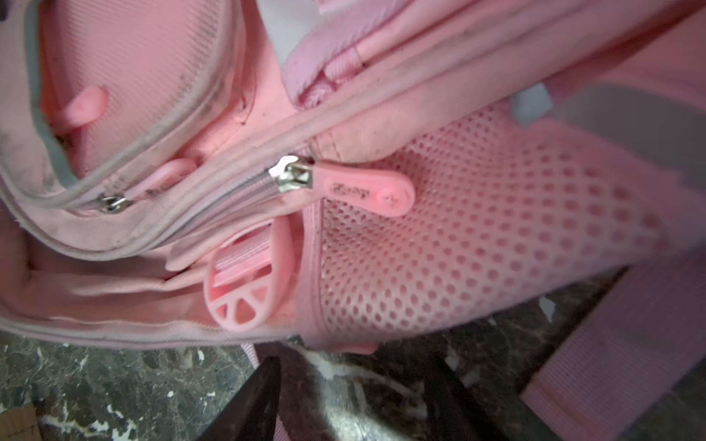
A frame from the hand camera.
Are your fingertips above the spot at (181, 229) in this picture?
No
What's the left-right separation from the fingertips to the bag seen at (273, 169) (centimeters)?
Left: 2.3 centimeters
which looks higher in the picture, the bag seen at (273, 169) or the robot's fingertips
The bag seen at (273, 169)
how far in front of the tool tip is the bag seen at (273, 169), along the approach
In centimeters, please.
1.5 centimeters
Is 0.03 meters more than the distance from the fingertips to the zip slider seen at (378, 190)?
No
